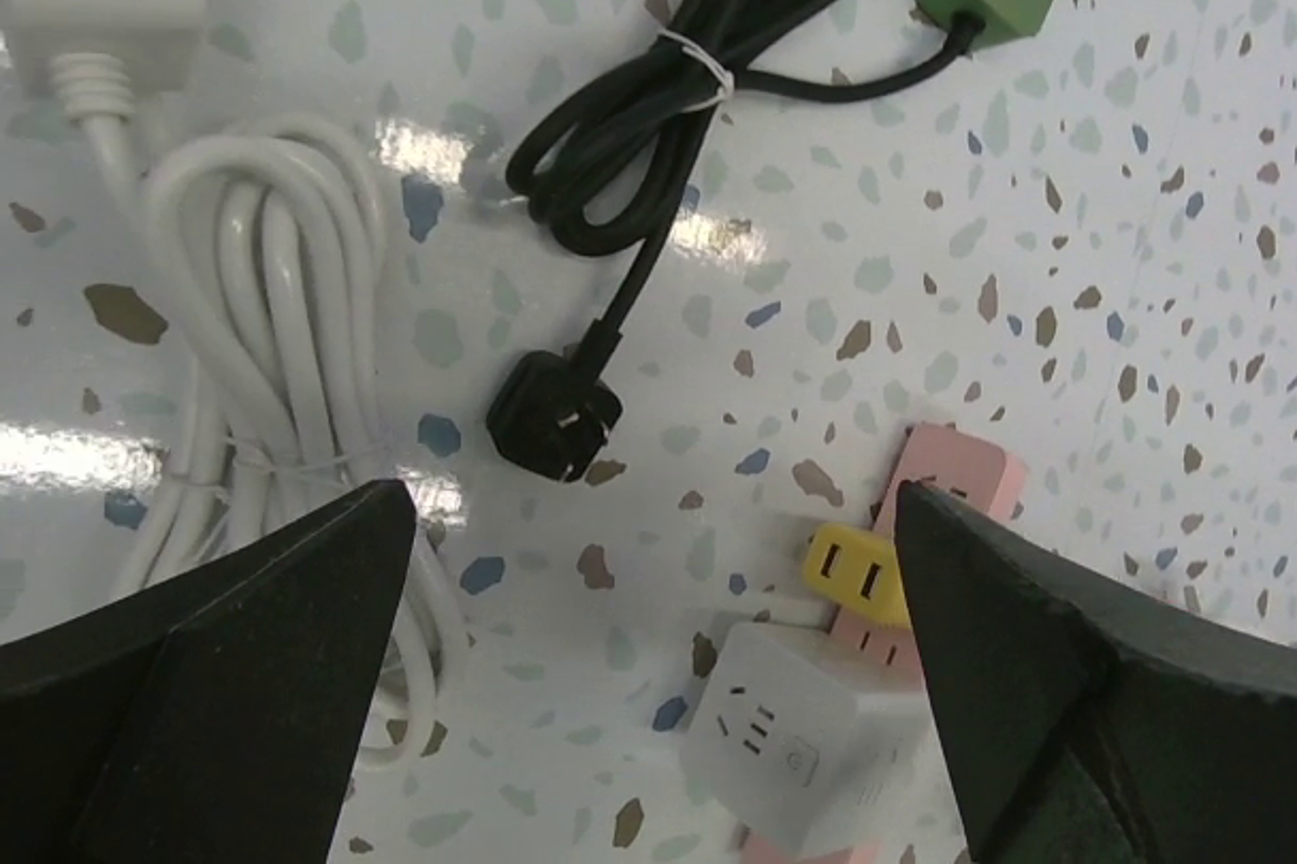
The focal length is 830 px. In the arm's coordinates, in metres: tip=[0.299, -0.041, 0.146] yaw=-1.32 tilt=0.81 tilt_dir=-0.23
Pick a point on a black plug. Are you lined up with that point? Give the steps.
Black plug: pixel (551, 417)
Going straight down, the gripper lands at: (481, 378)
Gap right in the image ~ 0.016 m
Gap up in the image ~ -0.009 m
Image right, in the arm's axes = (cos(yaw), sin(yaw)) = (cos(-1.32), sin(-1.32)) = (0.248, -0.969)
Image up, in the arm's axes = (-sin(yaw), cos(yaw)) = (0.969, 0.248)
Move = gap right * image right + gap up * image up = 0.016 * (0.248, -0.969) + (-0.009) * (0.969, 0.248) = (-0.005, -0.018) m
Goal = tip + move = (0.299, -0.041) + (-0.005, -0.018) = (0.294, -0.059) m
Distance to move = sqrt((-0.005)**2 + (-0.018)**2) = 0.019 m
Lined up (within 0.02 m)? 0.019 < 0.02, so yes
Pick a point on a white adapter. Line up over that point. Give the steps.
White adapter: pixel (807, 734)
Going straight down, the gripper lands at: (481, 378)
Gap right in the image ~ 0.091 m
Gap up in the image ~ -0.118 m
Image right, in the arm's axes = (cos(yaw), sin(yaw)) = (cos(-1.32), sin(-1.32)) = (0.248, -0.969)
Image up, in the arm's axes = (-sin(yaw), cos(yaw)) = (0.969, 0.248)
Move = gap right * image right + gap up * image up = 0.091 * (0.248, -0.969) + (-0.118) * (0.969, 0.248) = (-0.092, -0.117) m
Goal = tip + move = (0.299, -0.041) + (-0.092, -0.117) = (0.207, -0.158) m
Distance to move = sqrt((-0.092)**2 + (-0.117)**2) = 0.149 m
Lined up before moving (within 0.02 m)? 0.149 >= 0.02, so no
